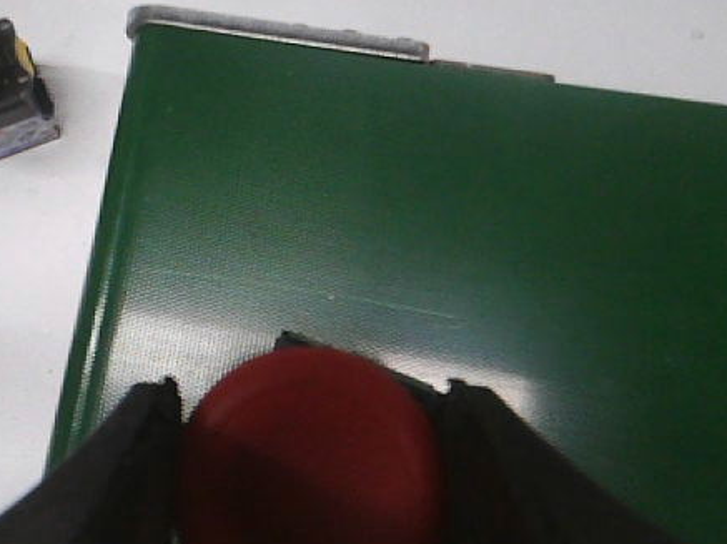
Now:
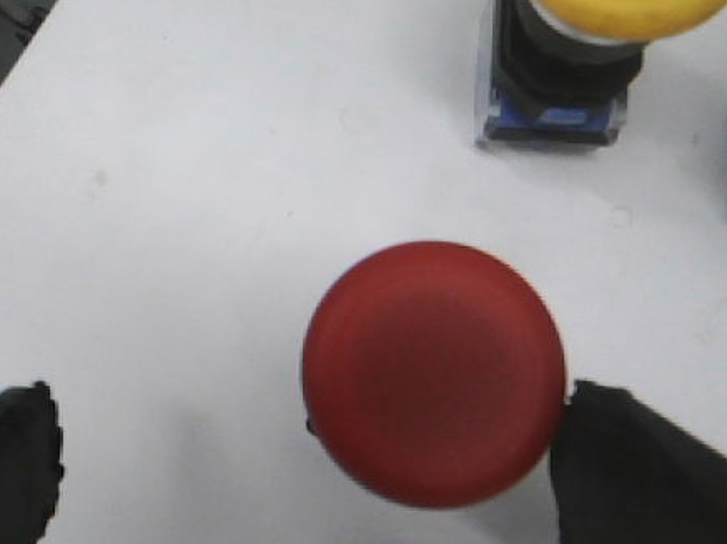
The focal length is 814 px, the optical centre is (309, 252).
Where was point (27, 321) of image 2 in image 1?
out of view
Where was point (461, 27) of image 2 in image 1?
out of view
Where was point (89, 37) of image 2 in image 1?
out of view
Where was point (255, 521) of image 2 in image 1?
out of view
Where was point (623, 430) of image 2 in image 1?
on the gripper
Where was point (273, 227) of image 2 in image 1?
out of view
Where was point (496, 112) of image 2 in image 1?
out of view
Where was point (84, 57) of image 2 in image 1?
out of view
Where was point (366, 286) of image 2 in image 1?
out of view
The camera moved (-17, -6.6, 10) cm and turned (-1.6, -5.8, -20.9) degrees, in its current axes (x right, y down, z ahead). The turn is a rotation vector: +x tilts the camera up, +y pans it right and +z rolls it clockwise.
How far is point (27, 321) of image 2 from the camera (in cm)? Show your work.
In image 1: out of view, so can't triangulate
Depth by eye ≈ 19.9 cm
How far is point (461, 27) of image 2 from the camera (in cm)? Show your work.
In image 1: out of view, so can't triangulate
Depth by eye ≈ 20.4 cm
